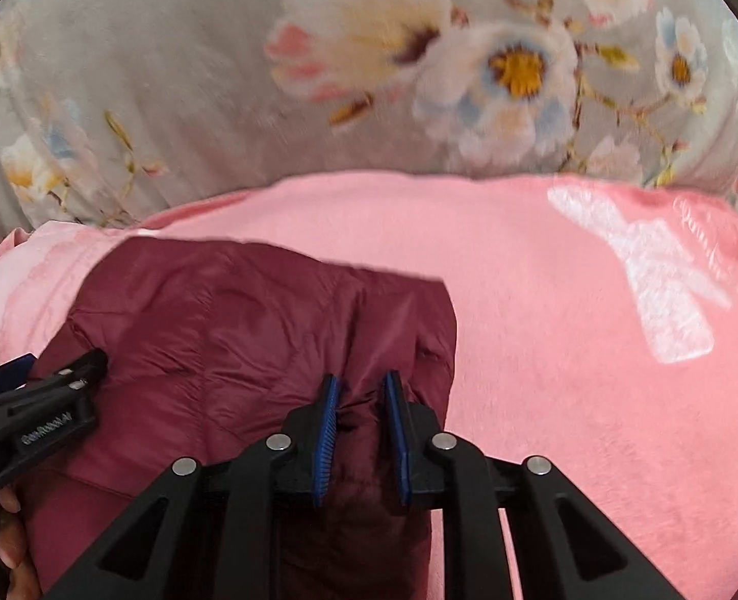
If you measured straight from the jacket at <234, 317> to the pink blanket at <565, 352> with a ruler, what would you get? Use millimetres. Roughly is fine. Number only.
196
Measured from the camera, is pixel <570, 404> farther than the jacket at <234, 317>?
Yes.
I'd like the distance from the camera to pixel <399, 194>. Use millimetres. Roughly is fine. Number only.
309
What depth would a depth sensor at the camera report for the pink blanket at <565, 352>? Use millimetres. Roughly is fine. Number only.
175
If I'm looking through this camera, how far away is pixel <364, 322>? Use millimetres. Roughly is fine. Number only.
133
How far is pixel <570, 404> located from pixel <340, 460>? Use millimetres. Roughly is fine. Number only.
143
